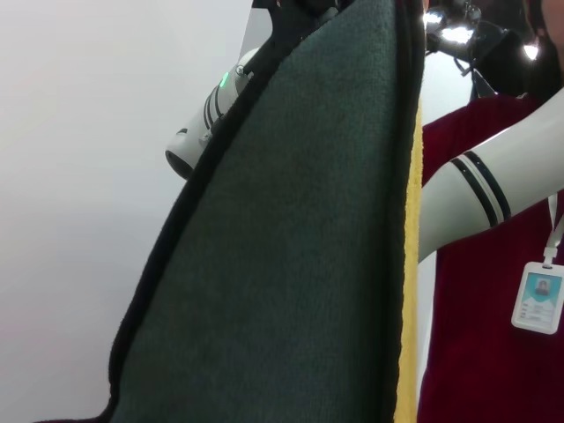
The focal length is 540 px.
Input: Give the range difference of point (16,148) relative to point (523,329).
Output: approximately -15.2 cm
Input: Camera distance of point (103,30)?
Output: approximately 73.3 cm
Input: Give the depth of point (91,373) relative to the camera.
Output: approximately 70.1 cm
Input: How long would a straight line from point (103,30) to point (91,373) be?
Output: approximately 45.6 cm
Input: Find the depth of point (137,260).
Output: approximately 72.9 cm
